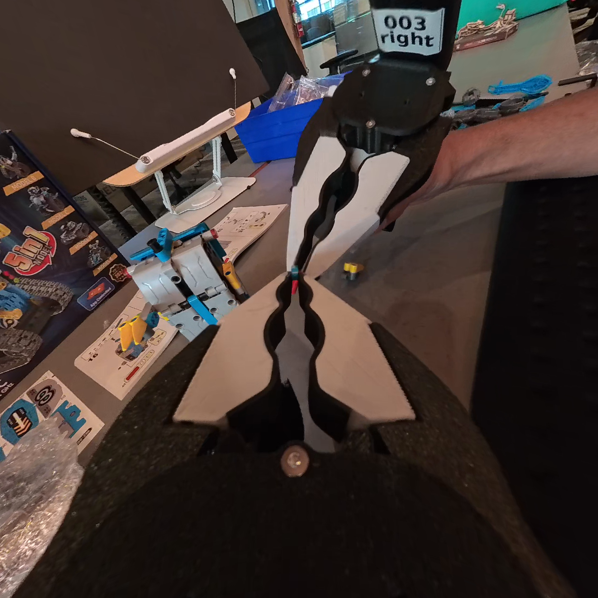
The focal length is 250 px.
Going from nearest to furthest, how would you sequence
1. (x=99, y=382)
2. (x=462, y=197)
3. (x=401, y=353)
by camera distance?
1. (x=401, y=353)
2. (x=99, y=382)
3. (x=462, y=197)

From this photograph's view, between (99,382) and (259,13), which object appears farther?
(259,13)

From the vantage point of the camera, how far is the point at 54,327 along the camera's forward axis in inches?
14.01

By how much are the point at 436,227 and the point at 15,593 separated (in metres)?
0.35

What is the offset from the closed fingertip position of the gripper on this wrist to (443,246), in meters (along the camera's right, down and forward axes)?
(0.153, -0.041, 0.113)

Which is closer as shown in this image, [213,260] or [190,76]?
[213,260]

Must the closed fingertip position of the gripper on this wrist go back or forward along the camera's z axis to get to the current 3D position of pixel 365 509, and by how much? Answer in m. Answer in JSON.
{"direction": "back", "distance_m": 0.108}

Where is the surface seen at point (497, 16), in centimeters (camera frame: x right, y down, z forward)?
(71.8, -102.2, 90.9)

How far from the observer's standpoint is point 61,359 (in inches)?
13.21

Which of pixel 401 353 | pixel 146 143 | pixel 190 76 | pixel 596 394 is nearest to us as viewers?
pixel 401 353

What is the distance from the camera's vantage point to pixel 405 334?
0.694 ft

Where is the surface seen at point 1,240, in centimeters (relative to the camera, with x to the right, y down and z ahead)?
(-35.3, -6.9, 29.8)

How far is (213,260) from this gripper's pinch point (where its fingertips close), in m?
0.09

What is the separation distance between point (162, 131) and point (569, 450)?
58.8 cm

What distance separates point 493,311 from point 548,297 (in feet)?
0.11

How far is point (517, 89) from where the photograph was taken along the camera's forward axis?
45.1 cm

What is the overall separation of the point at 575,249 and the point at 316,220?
20.2 centimetres

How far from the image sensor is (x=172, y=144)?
41.7 centimetres

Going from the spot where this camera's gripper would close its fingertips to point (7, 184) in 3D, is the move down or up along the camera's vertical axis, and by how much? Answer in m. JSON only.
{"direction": "up", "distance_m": 0.121}

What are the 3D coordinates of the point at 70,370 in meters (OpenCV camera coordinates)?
(-0.287, 0.090, 0.316)

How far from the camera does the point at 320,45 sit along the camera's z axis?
164.11 inches

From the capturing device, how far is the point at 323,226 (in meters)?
0.19

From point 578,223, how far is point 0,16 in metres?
0.69

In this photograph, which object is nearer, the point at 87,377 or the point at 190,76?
the point at 87,377

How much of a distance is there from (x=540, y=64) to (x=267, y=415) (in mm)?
895

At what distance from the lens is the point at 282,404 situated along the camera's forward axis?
0.647 feet

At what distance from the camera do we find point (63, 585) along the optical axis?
0.04 meters
